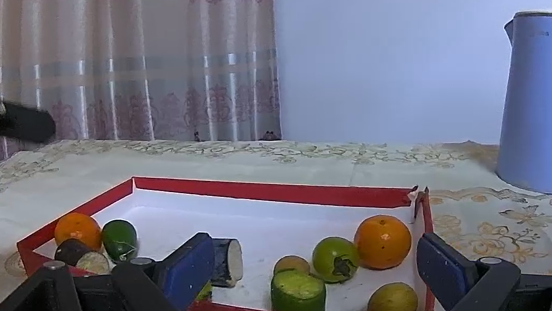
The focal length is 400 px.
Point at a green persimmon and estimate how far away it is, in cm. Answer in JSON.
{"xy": [334, 258], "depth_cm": 27.4}
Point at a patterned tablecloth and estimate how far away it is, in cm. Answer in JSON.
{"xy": [531, 230], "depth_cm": 34.5}
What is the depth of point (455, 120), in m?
1.121
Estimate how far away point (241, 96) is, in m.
1.400
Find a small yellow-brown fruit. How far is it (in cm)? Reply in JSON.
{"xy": [392, 301], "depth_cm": 22.1}
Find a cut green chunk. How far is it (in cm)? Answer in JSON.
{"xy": [299, 291], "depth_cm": 22.2}
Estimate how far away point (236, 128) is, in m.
1.396
